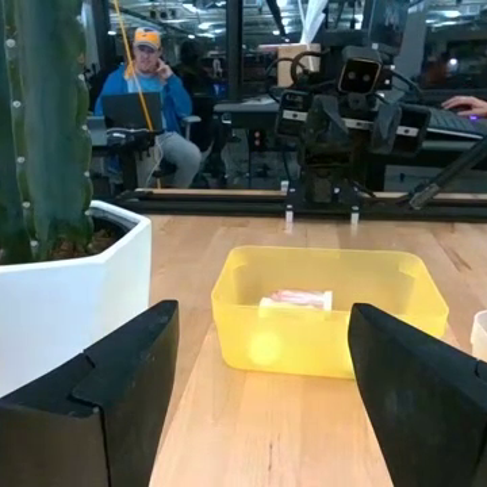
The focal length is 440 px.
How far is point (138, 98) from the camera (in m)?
2.366
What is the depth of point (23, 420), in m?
0.043
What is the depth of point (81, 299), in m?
0.271
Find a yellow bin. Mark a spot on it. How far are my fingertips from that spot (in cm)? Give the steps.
Where the fingertips would meet: pixel (266, 324), depth ≈ 11.0 cm
Yellow bin: pixel (290, 340), depth ≈ 35.7 cm
Forward = object depth - fingertip depth = 35.7 - 11.0 = 24.7 cm
Right of the fingertips ≈ 4.2 cm
Down from the fingertips ≈ 5.6 cm
Total distance = √(forward² + right² + down²) = √(24.7² + 4.2² + 5.6²) = 25.7 cm
